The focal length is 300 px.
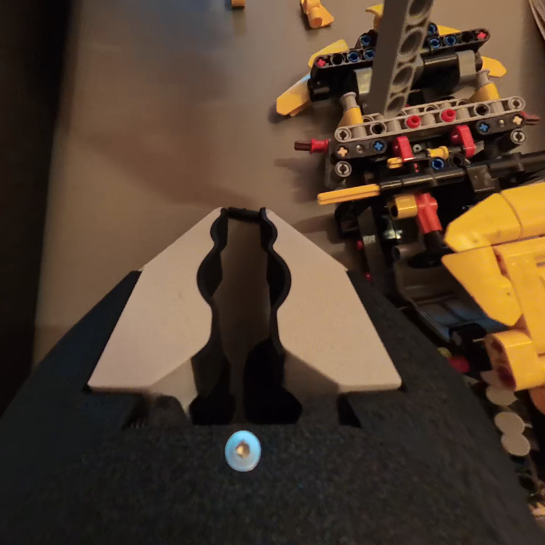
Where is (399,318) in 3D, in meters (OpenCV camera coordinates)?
(0.032, 0.011, 0.083)

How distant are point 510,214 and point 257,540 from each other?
0.102m

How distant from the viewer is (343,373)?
0.069 metres

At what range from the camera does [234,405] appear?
0.476 ft

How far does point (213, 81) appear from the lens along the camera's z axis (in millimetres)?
156

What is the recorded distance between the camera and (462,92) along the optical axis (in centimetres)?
16.7

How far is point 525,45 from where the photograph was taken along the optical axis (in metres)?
0.172

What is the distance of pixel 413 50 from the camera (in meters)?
0.072

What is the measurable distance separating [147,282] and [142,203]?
0.077 meters

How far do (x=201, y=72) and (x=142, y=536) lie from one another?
188 mm

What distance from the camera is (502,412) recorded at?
11.6 centimetres

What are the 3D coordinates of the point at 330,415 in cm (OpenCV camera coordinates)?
(1.0, 2.7, 6.2)

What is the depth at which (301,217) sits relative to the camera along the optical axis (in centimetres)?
15.5

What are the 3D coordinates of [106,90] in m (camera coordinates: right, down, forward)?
(-0.093, -0.101, 0.149)

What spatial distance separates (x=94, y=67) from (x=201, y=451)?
195 millimetres

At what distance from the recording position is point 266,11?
16.2cm
